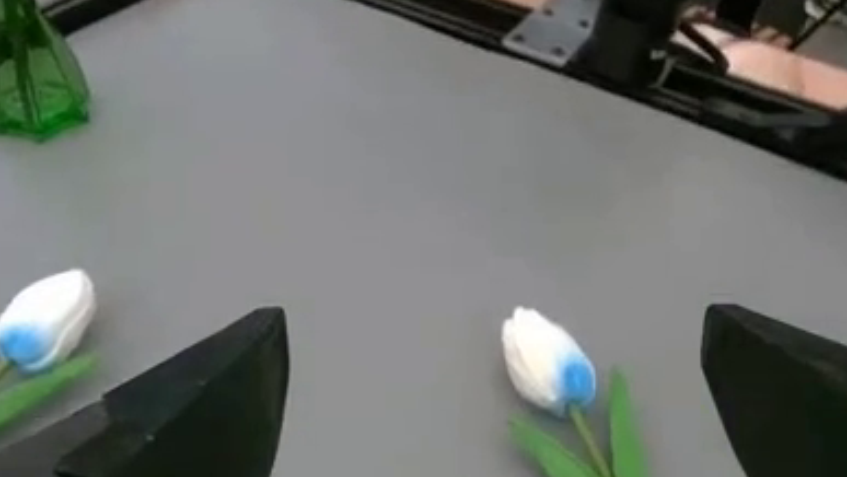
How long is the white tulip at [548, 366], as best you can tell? Measured end to end, the white tulip at [548, 366] is approximately 4.9cm.
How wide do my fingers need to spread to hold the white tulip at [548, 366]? The width of the white tulip at [548, 366] is 3.2cm.
